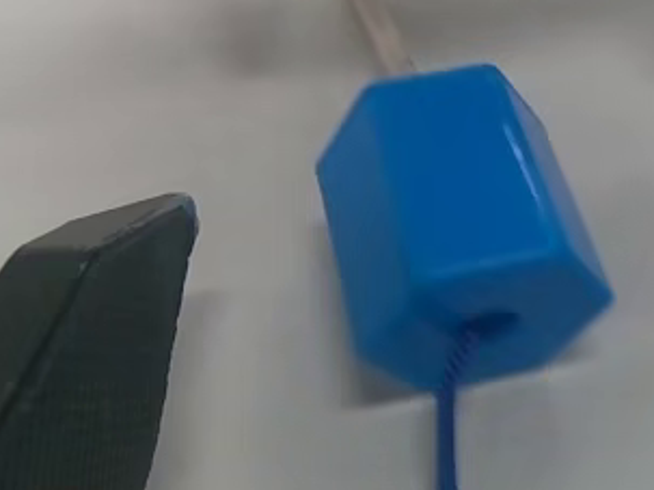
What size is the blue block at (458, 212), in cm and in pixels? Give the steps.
Physical span: about 3.8 cm
Edge pixels: (428, 74), (494, 374)
Span in pixels = sqrt((494 - 428)^2 + (374 - 74)^2) = 307 px
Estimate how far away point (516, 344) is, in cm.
10.2
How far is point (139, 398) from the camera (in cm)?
8.0
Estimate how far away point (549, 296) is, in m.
0.096
